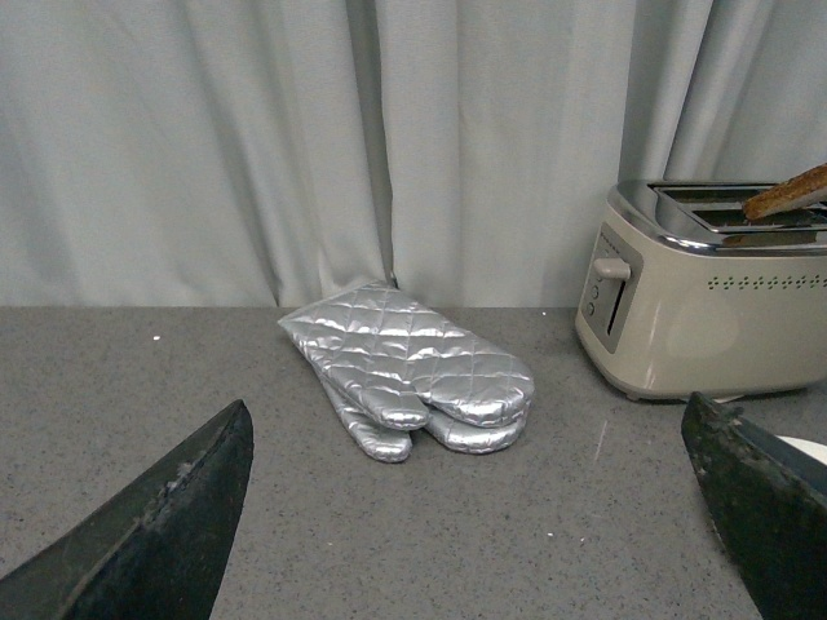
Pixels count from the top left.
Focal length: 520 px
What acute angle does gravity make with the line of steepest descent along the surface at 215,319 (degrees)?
90 deg
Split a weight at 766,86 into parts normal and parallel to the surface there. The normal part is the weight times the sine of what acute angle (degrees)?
5 deg
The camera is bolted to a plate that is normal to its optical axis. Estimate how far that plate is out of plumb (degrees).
31 deg
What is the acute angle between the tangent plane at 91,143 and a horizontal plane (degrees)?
88 deg
